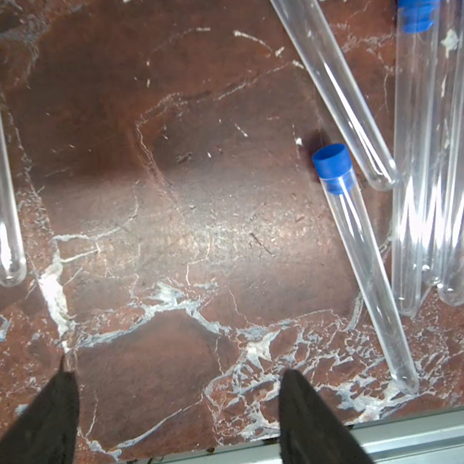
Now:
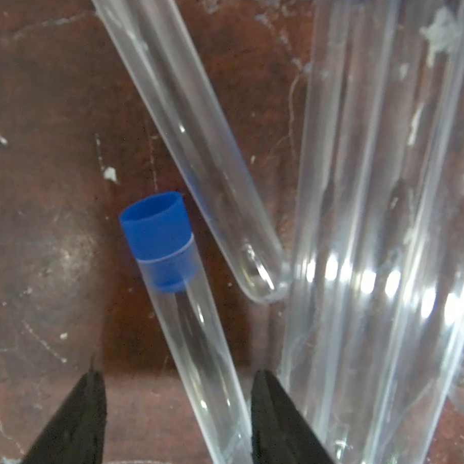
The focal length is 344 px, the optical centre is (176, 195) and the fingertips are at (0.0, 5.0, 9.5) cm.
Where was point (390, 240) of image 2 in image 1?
[438, 147]
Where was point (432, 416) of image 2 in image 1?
out of view
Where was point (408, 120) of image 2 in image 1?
[440, 84]
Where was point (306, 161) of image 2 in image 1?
[398, 116]
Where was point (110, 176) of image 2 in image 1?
[299, 142]
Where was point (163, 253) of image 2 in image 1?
[337, 175]
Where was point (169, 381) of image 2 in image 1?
[331, 254]
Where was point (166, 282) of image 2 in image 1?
[337, 189]
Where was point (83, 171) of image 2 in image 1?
[286, 142]
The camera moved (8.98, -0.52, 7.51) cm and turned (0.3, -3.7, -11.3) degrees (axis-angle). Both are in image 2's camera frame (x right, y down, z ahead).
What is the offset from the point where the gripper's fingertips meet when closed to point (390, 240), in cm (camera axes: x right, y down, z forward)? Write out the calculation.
Match in image 1: (438, 147)
Lens distortion: small
Without the rotation = (438, 147) rotated by (-0.3, 3.7, 11.3) degrees = (479, 204)
Parallax in x = 479 - 390 = 89 px
Pixels from centre = 479 - 176 = 303 px
Depth = (focal length * move right - pixels from centre * move ahead) / parallax = (344 * 8.98 - 303 * 7.51) / 89 = (3089.12 - 2275.53) / 89 = 813.59 / 89 = 9.1 cm
Right of the camera = (x - centre x) * depth / focal length = (390 - 176) * 9.1 / 344 = 5.7 cm
Down from the camera = (y - centre y) * depth / focal length = (240 - 195) * 9.1 / 344 = 1.2 cm
Offset = (right, down, depth) - fingertips = (5.7, 1.2, 9.1) - (0.0, 5.0, 9.5) = (5.7, -3.8, -0.4) cm
Between the fingers? no
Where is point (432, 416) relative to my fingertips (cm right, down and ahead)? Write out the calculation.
Match in image 1: out of view, so can't triangulate
Depth: about 10.9 cm
Right of the camera: about 8.1 cm
Down from the camera: about 6.6 cm
Offset = (right, down, depth) - fingertips = (8.1, 6.6, 10.9) - (0.0, 5.0, 9.5) = (8.1, 1.6, 1.4) cm
Between the fingers? no
